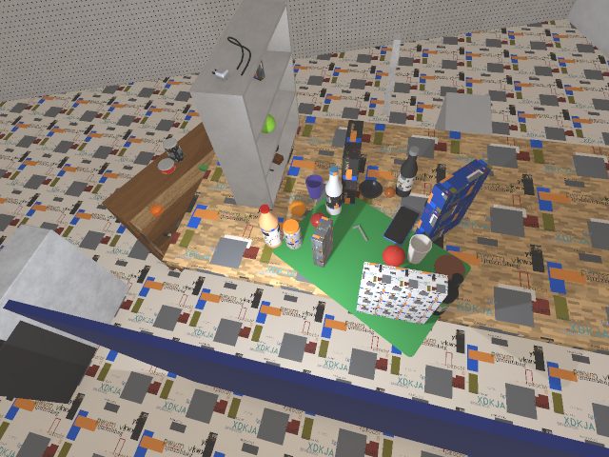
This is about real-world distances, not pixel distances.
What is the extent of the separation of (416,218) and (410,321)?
0.392 m

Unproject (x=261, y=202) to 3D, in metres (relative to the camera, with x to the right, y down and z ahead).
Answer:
(-0.168, -0.102, 1.309)

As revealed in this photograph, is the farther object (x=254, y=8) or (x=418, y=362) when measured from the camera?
(x=418, y=362)

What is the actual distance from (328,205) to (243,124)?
17.57 inches

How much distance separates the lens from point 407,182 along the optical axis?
1.244m

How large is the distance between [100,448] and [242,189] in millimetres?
1443

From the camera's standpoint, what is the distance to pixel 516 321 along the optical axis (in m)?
1.049

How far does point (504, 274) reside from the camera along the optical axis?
1130 millimetres

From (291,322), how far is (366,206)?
86.7 cm

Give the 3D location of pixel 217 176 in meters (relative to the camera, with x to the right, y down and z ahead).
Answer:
(-0.375, -0.223, 1.451)

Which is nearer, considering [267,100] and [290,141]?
[267,100]

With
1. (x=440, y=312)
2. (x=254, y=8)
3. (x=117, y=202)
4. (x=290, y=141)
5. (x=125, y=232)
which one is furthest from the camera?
(x=125, y=232)

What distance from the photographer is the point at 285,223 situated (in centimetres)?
115.4

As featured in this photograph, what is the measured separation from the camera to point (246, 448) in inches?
61.43

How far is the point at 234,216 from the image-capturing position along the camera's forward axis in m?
1.335

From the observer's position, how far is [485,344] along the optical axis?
1.721 m

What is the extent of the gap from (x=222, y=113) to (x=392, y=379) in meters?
1.450

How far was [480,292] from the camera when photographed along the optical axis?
3.621 feet

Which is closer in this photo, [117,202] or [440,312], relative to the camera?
[440,312]

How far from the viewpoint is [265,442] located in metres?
1.568

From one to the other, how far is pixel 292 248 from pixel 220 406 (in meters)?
0.988

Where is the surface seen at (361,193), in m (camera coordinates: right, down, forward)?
(0.221, -0.136, 1.318)

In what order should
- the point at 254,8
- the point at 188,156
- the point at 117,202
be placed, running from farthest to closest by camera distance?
the point at 188,156
the point at 117,202
the point at 254,8
